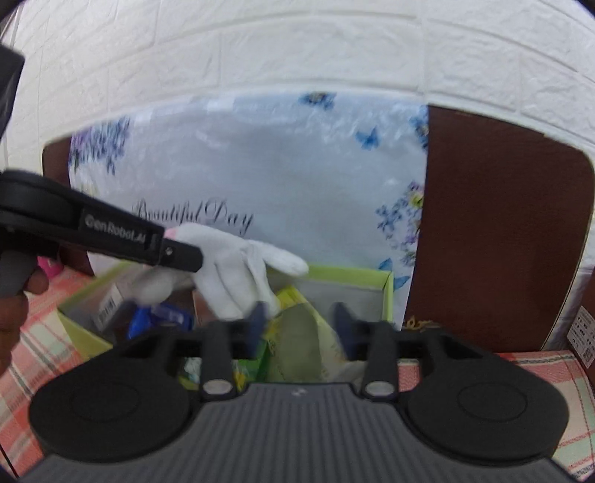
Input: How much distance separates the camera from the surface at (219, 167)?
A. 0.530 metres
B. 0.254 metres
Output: B
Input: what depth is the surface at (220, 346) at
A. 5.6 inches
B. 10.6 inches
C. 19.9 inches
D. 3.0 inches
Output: D
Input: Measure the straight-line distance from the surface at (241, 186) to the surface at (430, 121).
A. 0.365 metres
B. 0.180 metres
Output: B
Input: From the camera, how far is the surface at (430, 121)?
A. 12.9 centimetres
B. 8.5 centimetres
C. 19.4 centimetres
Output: C
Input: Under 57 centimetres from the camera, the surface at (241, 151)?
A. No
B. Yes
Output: B
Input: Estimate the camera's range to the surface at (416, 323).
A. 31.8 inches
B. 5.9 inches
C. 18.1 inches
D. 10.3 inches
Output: D
